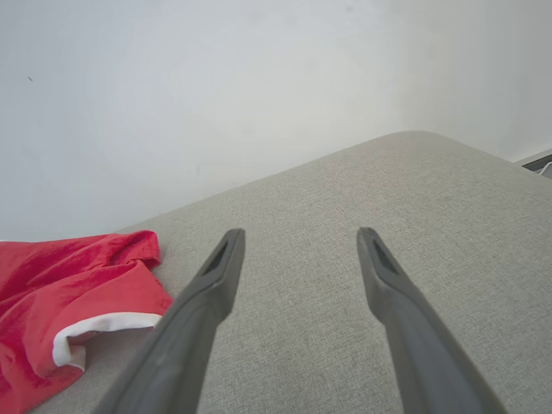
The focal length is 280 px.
Is the point at [537, 394] nearer the camera than the point at [119, 305], or is it the reverse? -> the point at [537, 394]
How much distance separates the camera from the garment near [39, 305]? -> 22.8 centimetres
Quick sanity check: the point at [49, 144] more than 100 centimetres out from the camera? -> no
Please report the distance between the lens and the point at [195, 54]. -> 49.1 centimetres
Depth estimate for the point at [301, 389], please. -> 18.1 centimetres
Quick one: the point at [102, 72] or the point at [40, 246], which is farther out from the camera? -> the point at [102, 72]
how far apart the point at [195, 54] and the garment near [39, 305] -> 42.9 centimetres
